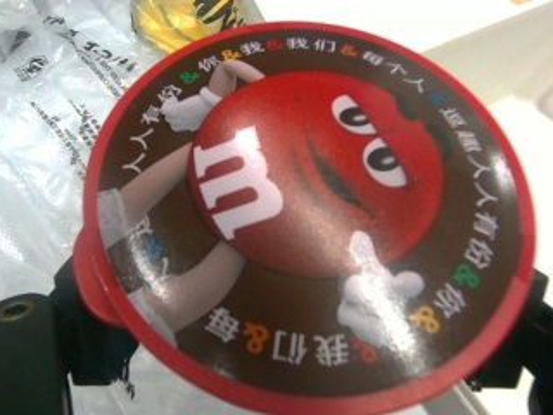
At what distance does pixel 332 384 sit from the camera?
5.5 centimetres

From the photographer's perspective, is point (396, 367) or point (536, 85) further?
point (536, 85)

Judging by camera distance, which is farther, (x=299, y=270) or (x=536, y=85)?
(x=536, y=85)

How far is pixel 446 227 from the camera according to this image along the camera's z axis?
0.218 ft

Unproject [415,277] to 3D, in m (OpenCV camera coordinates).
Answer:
(0.022, 0.011, 0.063)

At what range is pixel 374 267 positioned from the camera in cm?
6.3

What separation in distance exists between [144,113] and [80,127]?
0.545 ft

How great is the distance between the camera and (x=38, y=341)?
0.057 meters

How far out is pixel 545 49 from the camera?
0.244 metres

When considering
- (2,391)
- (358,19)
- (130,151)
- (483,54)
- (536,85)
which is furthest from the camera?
(358,19)

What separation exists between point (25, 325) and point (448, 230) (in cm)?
7.4

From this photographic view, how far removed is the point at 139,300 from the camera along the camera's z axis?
58 mm

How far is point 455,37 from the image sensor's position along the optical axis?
0.177 meters

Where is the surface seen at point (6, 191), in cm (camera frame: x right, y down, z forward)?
(-12.3, -0.7, 16.1)

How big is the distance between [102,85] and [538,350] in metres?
0.245

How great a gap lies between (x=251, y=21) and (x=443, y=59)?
0.114 meters

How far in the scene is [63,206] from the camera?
0.191 m
